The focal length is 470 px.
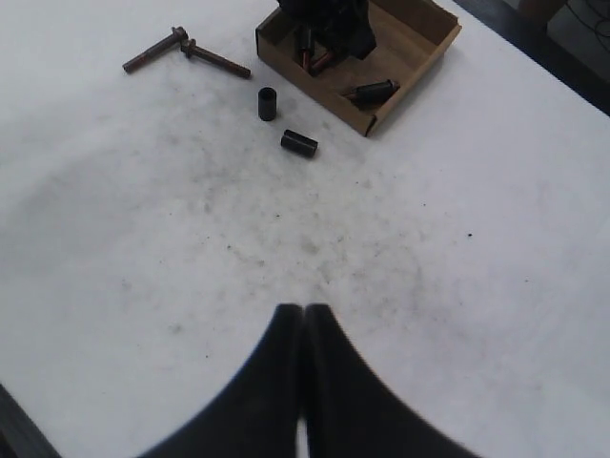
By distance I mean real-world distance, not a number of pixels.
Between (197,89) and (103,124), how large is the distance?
98 millimetres

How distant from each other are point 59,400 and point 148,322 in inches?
3.37

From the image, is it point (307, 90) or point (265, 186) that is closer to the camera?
point (265, 186)

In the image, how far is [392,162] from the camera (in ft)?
1.538

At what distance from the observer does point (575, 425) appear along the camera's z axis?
1.287 ft

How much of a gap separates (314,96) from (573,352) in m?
0.338

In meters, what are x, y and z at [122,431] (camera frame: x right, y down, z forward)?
(-0.142, 0.172, 0.365)

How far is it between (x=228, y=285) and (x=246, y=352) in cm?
5.9

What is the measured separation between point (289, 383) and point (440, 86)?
1.579ft

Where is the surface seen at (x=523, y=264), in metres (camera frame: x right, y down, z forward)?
(0.205, 0.052, 0.441)

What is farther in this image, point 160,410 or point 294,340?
point 160,410

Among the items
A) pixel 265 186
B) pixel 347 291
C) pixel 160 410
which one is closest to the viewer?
pixel 160 410

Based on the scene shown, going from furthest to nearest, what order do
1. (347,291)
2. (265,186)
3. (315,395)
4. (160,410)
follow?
(265,186) > (347,291) > (160,410) > (315,395)

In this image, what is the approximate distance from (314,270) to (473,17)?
35.7 cm

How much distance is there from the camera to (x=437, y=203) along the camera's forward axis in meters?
0.456

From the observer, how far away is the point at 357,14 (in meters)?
0.381

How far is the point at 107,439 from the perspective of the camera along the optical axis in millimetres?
362

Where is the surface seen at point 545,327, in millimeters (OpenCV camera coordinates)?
(214, 106, 421)

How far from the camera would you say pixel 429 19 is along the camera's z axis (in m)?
0.507

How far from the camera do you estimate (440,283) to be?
428 mm

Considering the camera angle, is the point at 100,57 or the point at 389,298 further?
the point at 100,57

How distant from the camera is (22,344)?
15.00 inches

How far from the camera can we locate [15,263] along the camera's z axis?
1.323 feet
